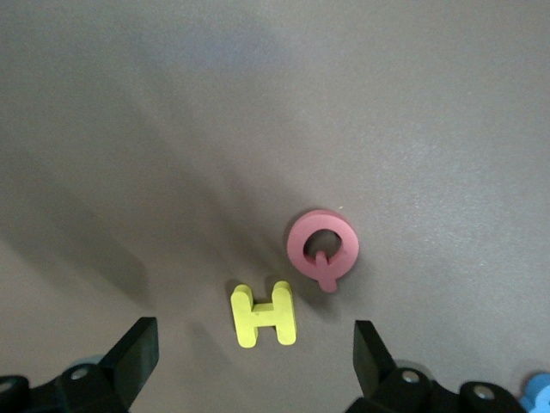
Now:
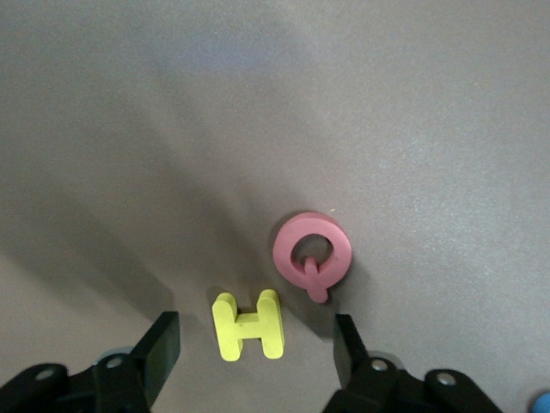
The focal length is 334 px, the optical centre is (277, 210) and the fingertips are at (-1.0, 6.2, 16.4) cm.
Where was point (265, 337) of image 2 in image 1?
[279, 324]
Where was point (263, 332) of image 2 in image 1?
[277, 320]
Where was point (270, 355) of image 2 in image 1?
[283, 342]
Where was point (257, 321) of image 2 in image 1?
[272, 310]
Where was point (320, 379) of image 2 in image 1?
[330, 364]
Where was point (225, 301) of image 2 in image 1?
[242, 292]
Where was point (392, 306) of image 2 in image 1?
[395, 295]
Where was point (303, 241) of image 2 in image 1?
[315, 235]
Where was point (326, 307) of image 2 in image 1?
[335, 296]
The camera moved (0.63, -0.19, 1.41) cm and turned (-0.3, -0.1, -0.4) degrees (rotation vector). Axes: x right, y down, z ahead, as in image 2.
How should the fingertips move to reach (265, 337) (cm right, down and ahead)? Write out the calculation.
Match in image 1: (279, 324)
Lens distortion: small
Corrected for the turn = (279, 324) rotated by (0.3, 0.1, 0.4) degrees = (279, 322)
Parallax in y = 322 - 337 = -15 px
Pixels from centre = 322 - 210 = 112 px
Depth = (focal length × move down - pixels from centre × move ahead) / parallax = (334 × (-0.19) - 112 × 1.41) / (-15) = (-63.46 - 157.92) / (-15) = -221.38 / (-15) = 14.8 cm
Right of the camera = (x - centre x) × depth / focal length = (265 - 277) × 14.8 / 334 = -0.5 cm
Down from the camera = (y - centre y) × depth / focal length = (337 - 210) × 14.8 / 334 = 5.6 cm
From the fingertips = (right, down, depth) - fingertips = (-0.5, 5.6, 14.8) - (-1.0, 6.2, 16.4) = (0.5, -0.6, -1.6) cm
Between the fingers? yes
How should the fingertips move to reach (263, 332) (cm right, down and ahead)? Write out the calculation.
Match in image 1: (277, 320)
Lens distortion: small
Corrected for the turn = (277, 320) rotated by (0.3, 0.1, 0.4) degrees = (277, 318)
Parallax in x = 277 - 263 = 14 px
Pixels from centre = 277 - 277 = 0 px
Depth = (focal length × move right - pixels from centre × move ahead) / parallax = (334 × 0.63 - 0 × 1.41) / 14 = (210.42 - 0) / 14 = 210.42 / 14 = 15.0 cm
Right of the camera = (x - centre x) × depth / focal length = (263 - 277) × 15.0 / 334 = -0.6 cm
Down from the camera = (y - centre y) × depth / focal length = (332 - 210) × 15.0 / 334 = 5.5 cm
From the fingertips = (right, down, depth) - fingertips = (-0.6, 5.5, 15.0) - (-1.0, 6.2, 16.4) = (0.4, -0.7, -1.4) cm
Between the fingers? yes
